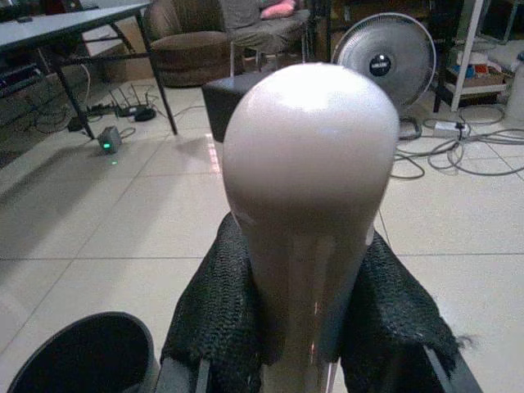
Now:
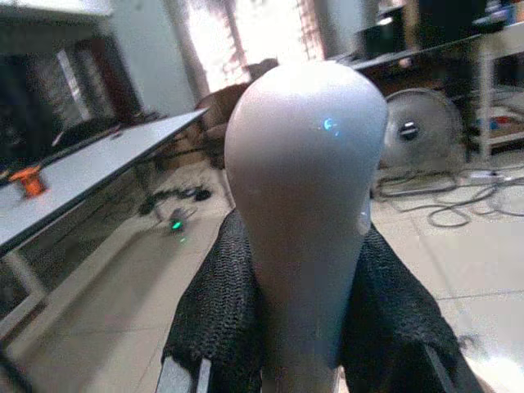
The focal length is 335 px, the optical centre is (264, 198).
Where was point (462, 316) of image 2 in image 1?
hidden
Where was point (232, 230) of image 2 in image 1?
on the gripper
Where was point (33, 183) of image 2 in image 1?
out of view
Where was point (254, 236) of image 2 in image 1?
on the gripper
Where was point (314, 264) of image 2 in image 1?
on the gripper
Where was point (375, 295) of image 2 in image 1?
on the gripper
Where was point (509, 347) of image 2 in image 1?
hidden
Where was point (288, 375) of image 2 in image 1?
on the gripper
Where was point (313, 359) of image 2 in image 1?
on the gripper
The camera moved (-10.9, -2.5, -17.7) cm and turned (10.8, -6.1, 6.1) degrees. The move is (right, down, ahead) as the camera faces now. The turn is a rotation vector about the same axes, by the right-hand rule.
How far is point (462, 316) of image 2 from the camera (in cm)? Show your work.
Same point in image 1: hidden, so can't triangulate
Depth ≈ 98.4 cm
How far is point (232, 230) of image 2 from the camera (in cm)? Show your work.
Same point in image 1: it moves with the camera, so can't triangulate
Depth ≈ 7.0 cm
